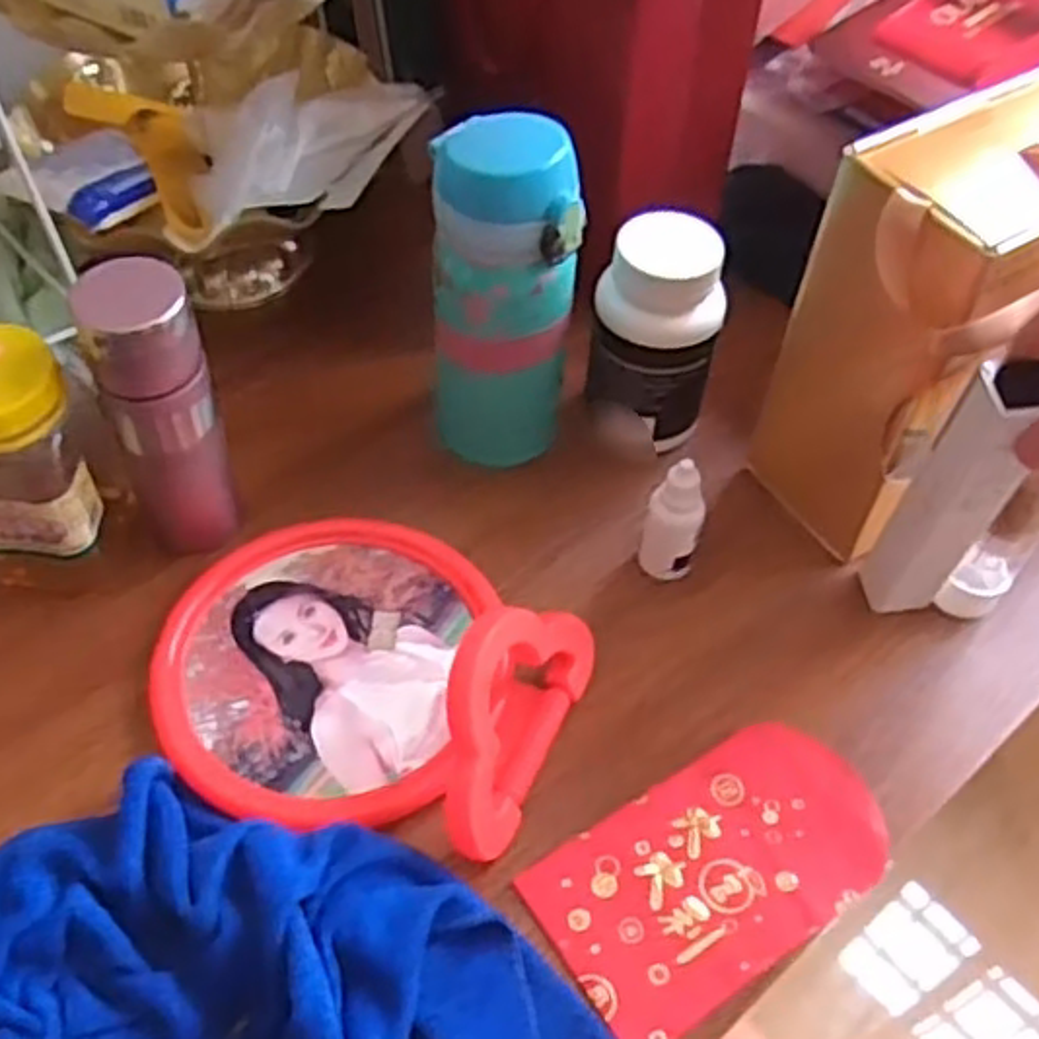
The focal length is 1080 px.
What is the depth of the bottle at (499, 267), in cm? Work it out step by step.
Opposite edges: (506, 110), (512, 468)
True size: about 16.4 cm
Apparent size = sqrt((512 - 506)^2 + (468 - 110)^2) = 358 px
Distance = focal length * true size / apparent size = 1080 * 16.4 / 358 = 49.5 cm
